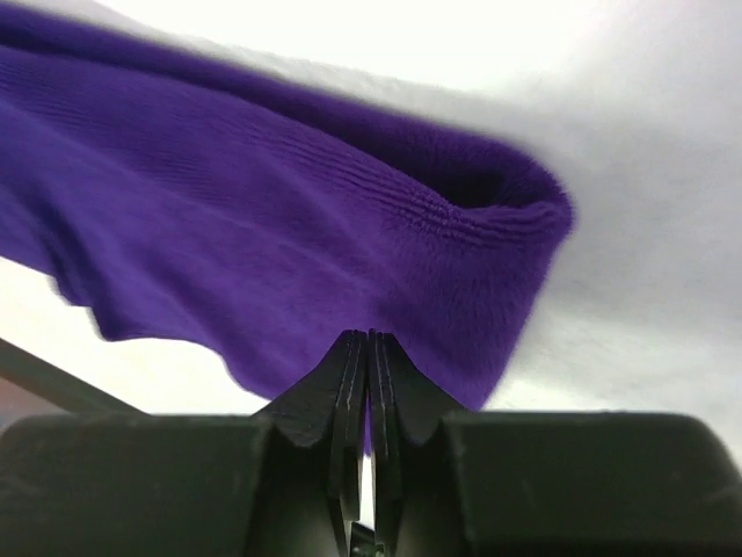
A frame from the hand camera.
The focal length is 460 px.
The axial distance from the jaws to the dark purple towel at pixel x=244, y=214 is 40 millimeters.
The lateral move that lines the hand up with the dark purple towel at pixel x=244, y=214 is 42 millimeters to the left.
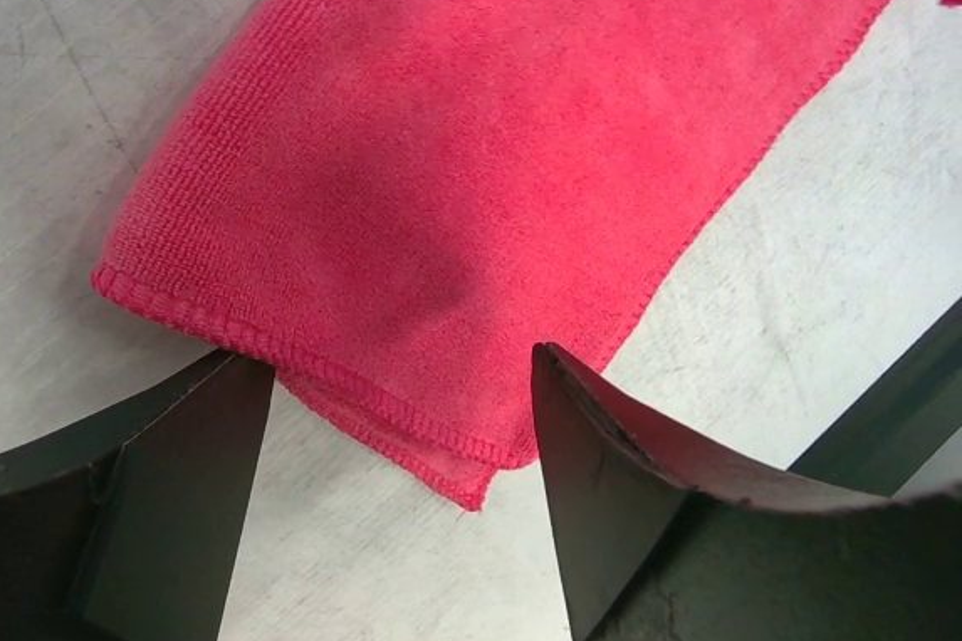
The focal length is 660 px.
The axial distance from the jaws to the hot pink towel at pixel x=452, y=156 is 36 millimeters.
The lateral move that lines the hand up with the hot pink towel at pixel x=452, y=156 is 12 millimeters to the right.
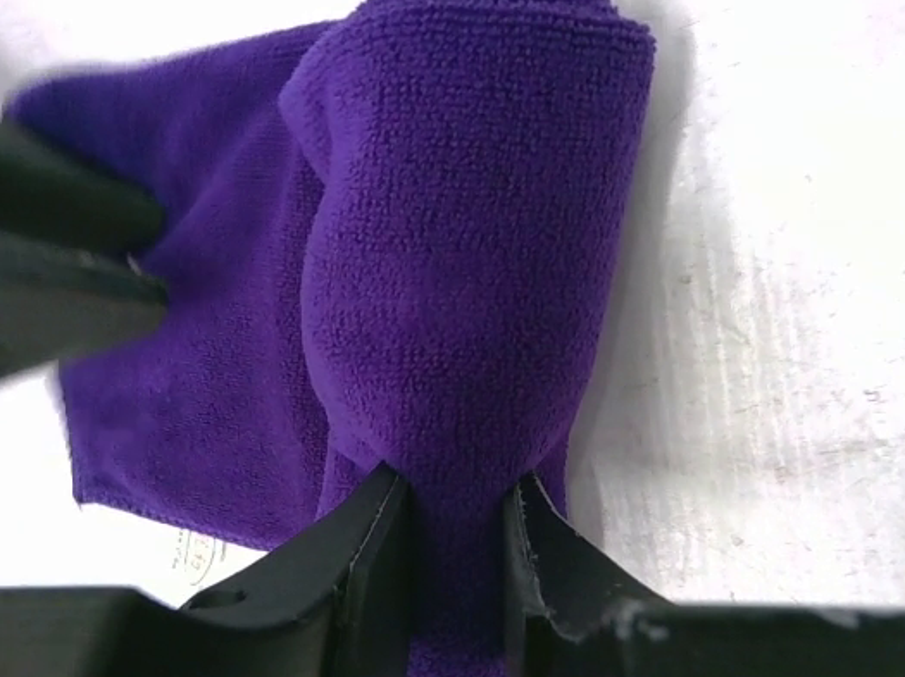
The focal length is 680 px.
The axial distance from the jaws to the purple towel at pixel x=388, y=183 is 19 millimeters.
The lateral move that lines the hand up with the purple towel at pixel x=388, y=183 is 11 millimeters to the left.
